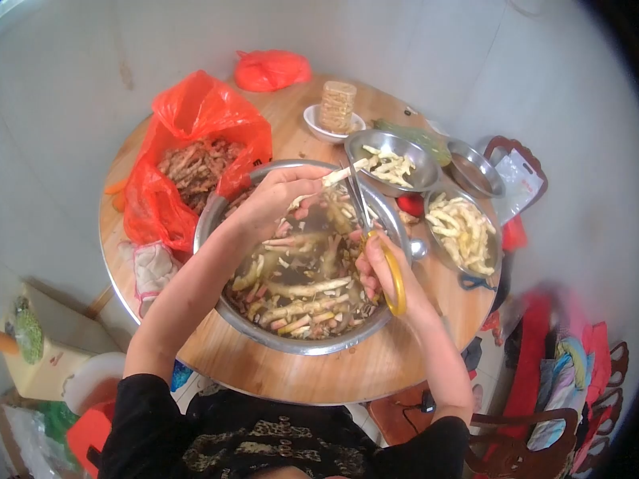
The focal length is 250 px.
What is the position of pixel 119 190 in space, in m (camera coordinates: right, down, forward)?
(-0.478, -0.125, 0.442)

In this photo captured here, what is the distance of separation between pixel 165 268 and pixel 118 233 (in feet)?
0.683

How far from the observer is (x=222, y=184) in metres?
0.413

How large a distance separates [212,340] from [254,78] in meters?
0.920

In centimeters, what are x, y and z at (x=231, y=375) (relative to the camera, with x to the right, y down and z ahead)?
(-14.3, 23.2, 35.2)

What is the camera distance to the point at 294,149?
0.672 metres

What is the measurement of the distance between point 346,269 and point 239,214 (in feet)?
0.685

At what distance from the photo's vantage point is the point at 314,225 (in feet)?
1.474

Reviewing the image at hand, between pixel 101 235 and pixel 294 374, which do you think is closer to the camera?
pixel 294 374

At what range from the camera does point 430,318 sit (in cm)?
29.1

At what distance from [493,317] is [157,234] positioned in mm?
1789

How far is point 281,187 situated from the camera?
0.285m

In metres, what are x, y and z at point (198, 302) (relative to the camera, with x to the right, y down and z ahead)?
(-0.156, 0.082, 0.284)

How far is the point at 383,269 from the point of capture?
285 millimetres

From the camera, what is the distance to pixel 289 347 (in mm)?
310

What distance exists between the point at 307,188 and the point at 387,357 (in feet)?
1.154

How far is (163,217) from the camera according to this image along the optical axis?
409 millimetres

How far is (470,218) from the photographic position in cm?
49.6

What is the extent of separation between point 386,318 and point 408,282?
9.0 cm
